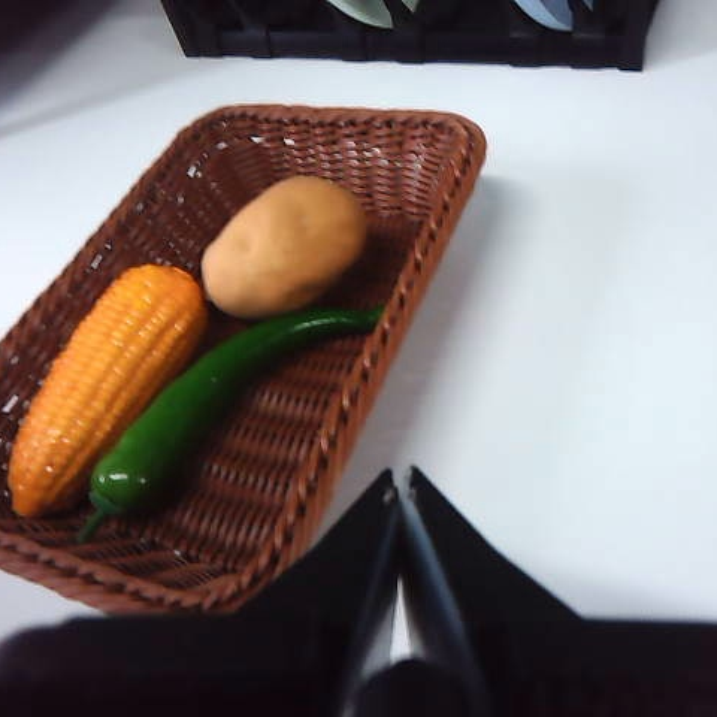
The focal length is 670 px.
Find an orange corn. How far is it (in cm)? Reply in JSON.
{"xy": [108, 381], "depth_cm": 31.4}
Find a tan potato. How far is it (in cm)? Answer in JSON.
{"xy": [283, 244], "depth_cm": 32.7}
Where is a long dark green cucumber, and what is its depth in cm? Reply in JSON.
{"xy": [203, 401], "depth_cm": 31.6}
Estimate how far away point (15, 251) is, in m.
0.50
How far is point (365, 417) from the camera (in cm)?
27.8
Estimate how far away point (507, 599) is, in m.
0.08
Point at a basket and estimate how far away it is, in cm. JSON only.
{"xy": [405, 269], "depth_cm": 31.0}
